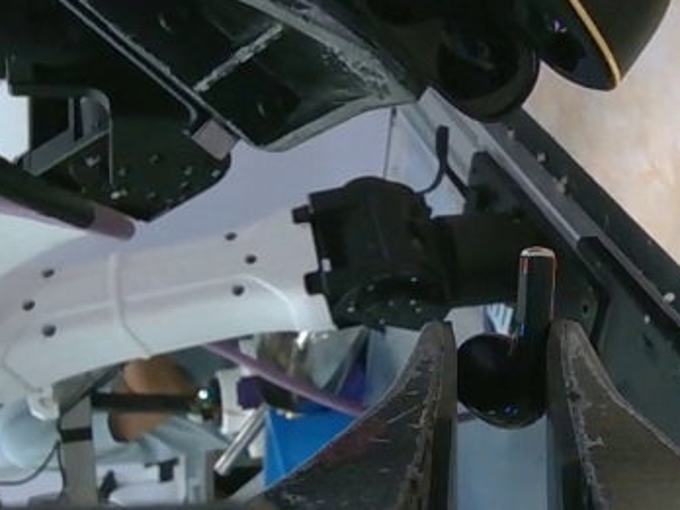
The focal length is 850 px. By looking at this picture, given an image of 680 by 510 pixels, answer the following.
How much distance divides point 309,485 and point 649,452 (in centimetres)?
3.4

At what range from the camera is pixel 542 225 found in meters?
0.55

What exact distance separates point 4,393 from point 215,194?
14.17 inches

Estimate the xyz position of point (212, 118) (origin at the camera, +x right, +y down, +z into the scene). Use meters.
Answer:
(-0.031, -0.035, 0.228)

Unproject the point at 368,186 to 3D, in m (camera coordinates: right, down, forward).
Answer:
(0.019, -0.042, 0.527)

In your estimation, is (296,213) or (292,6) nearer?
(292,6)

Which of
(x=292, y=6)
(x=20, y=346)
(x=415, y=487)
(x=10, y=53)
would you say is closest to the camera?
(x=415, y=487)

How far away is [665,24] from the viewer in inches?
16.02

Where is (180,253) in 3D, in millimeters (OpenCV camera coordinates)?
(-88, -2, 521)

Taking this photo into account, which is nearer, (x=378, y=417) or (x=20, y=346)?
(x=378, y=417)

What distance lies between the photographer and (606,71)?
0.472ft

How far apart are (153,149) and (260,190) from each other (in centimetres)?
51.7

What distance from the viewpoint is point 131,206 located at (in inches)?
14.40

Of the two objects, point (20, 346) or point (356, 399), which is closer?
point (20, 346)

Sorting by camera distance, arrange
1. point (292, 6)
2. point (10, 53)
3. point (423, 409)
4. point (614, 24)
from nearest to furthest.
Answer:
point (423, 409) → point (614, 24) → point (292, 6) → point (10, 53)

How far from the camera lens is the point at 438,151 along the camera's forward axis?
2.355 feet

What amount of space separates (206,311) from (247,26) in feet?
1.07

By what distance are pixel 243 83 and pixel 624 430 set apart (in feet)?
0.49

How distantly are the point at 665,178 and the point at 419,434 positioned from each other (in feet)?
1.21

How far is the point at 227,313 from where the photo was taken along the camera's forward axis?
512 millimetres

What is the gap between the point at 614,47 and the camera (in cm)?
14.1

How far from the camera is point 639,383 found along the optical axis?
456mm

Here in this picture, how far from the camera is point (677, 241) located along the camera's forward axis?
413 mm
